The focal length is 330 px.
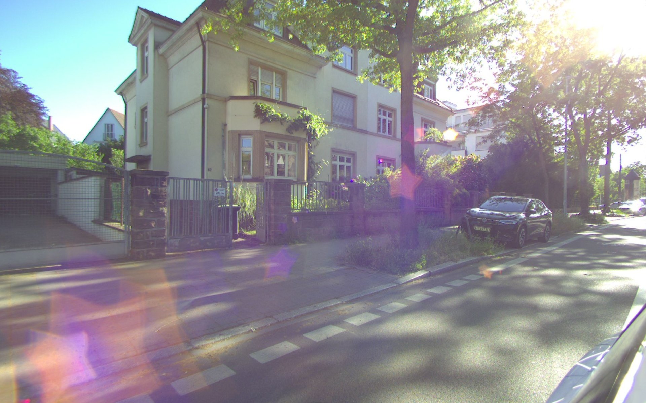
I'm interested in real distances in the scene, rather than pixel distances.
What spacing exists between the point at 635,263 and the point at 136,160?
19.2 meters

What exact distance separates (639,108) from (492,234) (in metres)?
32.3

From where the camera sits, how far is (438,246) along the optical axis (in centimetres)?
807

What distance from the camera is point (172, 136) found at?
51.9 feet

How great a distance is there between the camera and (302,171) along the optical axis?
14.8 m

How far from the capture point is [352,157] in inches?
760

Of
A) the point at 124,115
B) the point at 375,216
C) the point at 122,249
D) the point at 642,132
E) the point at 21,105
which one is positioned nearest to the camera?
the point at 122,249

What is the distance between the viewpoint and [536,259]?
27.9 ft

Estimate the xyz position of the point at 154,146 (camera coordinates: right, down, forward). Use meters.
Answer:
(-7.78, -2.31, 15.82)

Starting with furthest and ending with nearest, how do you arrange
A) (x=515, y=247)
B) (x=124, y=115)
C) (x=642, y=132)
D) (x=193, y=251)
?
(x=642, y=132), (x=124, y=115), (x=515, y=247), (x=193, y=251)

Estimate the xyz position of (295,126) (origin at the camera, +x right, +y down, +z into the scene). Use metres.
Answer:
(-0.99, -2.94, 14.33)

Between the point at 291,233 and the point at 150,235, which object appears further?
the point at 291,233

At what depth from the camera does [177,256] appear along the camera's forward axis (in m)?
7.25

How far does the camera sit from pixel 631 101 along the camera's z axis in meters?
30.4

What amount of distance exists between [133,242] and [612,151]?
41.4 m

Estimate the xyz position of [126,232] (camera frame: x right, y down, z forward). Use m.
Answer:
(-3.93, 0.69, 6.82)

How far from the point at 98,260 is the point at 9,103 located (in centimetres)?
4240

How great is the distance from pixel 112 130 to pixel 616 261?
61482 mm

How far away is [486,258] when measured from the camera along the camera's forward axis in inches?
341

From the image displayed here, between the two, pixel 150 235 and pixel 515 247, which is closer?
pixel 150 235

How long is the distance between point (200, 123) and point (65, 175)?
1013 cm

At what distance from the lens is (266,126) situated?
13.5 meters

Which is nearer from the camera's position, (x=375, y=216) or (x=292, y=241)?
(x=292, y=241)
